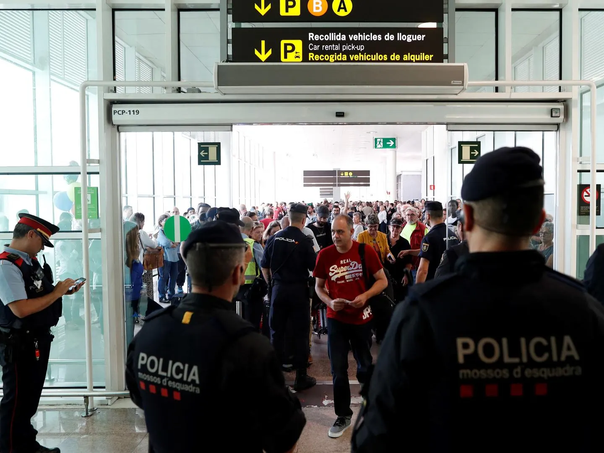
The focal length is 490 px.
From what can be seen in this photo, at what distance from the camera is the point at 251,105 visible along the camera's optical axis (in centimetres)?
493

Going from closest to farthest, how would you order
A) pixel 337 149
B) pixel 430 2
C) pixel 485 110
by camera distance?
pixel 430 2
pixel 485 110
pixel 337 149

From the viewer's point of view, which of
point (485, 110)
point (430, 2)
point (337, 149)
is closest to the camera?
point (430, 2)

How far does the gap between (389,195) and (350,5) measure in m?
28.7

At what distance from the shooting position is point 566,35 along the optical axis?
4.72 metres

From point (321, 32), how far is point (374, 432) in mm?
3595

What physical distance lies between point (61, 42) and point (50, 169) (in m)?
1.37

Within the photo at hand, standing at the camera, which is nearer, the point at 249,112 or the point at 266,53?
the point at 266,53

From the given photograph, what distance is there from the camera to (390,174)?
29.9 m

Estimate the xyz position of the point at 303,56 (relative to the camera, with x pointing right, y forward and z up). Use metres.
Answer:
(0.02, 4.13, 1.44)

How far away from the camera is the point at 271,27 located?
4.12 metres

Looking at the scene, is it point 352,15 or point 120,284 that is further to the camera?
point 120,284

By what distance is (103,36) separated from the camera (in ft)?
16.5

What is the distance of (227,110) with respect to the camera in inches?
195

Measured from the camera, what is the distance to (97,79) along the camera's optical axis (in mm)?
5067

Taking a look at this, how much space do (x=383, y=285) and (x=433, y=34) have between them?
7.11 feet

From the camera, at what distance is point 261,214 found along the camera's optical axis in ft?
56.9

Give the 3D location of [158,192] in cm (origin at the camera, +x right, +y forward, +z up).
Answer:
(-329, 1157, 78)

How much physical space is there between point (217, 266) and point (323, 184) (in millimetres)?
40959

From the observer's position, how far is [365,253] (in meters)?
4.31

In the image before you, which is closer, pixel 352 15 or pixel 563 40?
pixel 352 15

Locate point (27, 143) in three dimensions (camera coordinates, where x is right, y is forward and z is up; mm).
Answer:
(-2855, 5343, 869)

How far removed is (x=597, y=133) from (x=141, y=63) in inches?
197
